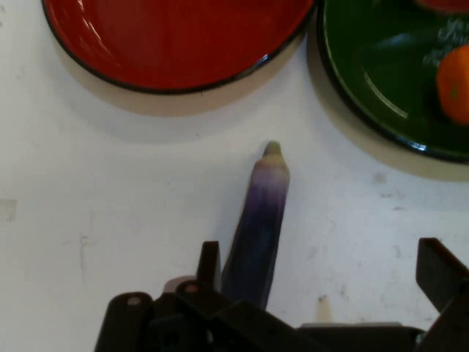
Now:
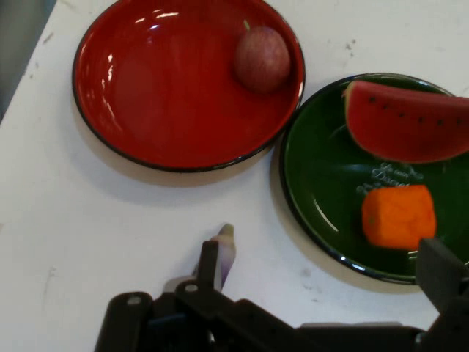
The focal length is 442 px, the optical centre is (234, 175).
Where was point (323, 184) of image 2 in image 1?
[379, 64]
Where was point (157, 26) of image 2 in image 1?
out of view
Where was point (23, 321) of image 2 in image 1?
[67, 301]
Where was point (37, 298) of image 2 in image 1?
[75, 272]
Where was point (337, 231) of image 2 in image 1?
[409, 118]
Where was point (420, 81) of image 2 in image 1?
out of view
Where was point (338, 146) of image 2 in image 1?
[389, 11]
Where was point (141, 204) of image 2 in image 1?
[163, 142]
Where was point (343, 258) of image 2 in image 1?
[427, 150]
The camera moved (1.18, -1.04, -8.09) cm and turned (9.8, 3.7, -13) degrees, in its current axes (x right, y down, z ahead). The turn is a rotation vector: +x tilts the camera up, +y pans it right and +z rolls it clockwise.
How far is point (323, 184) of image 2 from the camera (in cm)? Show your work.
In image 1: (379, 64)
Lens distortion: small
Corrected for the turn = (379, 64) rotated by (-9.8, -3.7, 13) degrees = (357, 173)
Parallax in x = 357 - 323 = 34 px
Pixels from centre = 357 - 234 = 123 px
Depth = (focal length * move right - pixels from centre * move ahead) / parallax = (442 * 1.18 - 123 * (-8.09)) / 34 = (521.56 - (-995.07)) / 34 = 1516.63 / 34 = 44.6 cm
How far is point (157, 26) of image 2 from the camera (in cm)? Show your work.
In image 1: out of view, so can't triangulate
Depth ~ 53.4 cm
